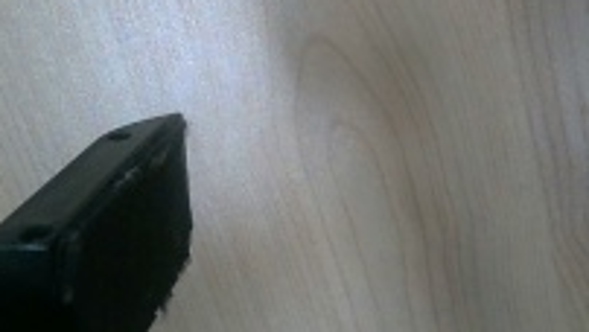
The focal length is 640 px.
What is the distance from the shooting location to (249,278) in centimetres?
17.4

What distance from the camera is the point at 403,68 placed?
6.05 inches

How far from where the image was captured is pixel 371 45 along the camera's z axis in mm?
153

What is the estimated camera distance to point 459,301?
0.171 metres

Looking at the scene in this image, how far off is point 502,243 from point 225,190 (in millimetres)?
74

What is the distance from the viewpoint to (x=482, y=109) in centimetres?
15.5

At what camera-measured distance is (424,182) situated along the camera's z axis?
16.2cm

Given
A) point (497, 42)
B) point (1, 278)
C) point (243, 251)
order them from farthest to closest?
point (243, 251) > point (497, 42) > point (1, 278)

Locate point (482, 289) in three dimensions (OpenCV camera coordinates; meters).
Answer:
(0.051, 0.034, 0.169)

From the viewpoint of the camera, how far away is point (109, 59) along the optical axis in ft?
0.525

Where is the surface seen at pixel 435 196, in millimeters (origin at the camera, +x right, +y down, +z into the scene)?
(37, 8, 163)

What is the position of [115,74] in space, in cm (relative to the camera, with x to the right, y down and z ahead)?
(-4.4, -2.3, 16.1)

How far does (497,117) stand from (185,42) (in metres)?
0.080

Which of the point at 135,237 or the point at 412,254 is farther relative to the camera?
the point at 412,254

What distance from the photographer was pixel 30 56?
0.162 metres

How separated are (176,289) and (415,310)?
0.065 m

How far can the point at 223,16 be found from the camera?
154 millimetres

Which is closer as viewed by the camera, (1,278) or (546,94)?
(1,278)

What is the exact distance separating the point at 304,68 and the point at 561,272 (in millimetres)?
88

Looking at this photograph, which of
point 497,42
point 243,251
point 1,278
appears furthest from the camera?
point 243,251

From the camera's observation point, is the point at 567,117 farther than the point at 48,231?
Yes

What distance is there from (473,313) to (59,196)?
0.418 feet
